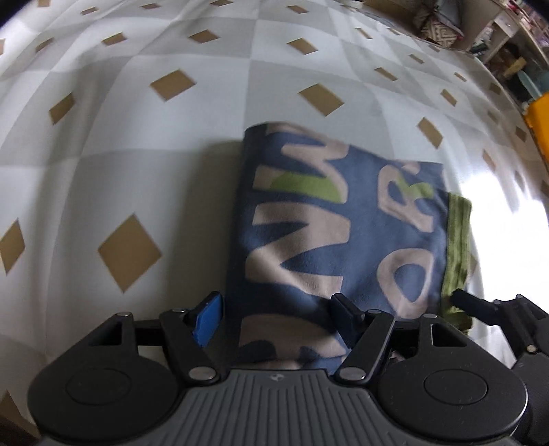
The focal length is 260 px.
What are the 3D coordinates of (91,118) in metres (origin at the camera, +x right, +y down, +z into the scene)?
(-0.206, -0.134, 0.207)

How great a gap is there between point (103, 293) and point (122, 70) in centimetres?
27.4

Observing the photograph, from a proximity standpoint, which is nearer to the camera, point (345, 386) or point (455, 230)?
point (345, 386)

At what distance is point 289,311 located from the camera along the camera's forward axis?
146 millimetres

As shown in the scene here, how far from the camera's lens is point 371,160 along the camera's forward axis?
0.214 meters

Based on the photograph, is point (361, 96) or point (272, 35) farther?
point (272, 35)

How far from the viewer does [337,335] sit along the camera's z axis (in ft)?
0.466

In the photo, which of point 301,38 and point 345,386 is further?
point 301,38

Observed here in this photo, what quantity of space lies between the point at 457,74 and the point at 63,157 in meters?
0.937

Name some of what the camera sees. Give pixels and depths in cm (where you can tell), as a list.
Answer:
- orange box (540, 116)
- green ribbed hem (456, 240): 21.4 cm
- folded blue garment (343, 219): 18.4 cm
- table (119, 137): 20.0 cm

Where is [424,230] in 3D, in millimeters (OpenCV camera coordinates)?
(139, -7, 211)

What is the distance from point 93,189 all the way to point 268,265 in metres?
0.170

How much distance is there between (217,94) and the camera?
23.5cm

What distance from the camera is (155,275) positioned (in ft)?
0.567

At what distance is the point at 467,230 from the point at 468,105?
0.451 metres

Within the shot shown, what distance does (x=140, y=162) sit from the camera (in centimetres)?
19.6

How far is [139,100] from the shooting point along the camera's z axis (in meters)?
0.217

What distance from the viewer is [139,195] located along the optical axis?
18.8 centimetres
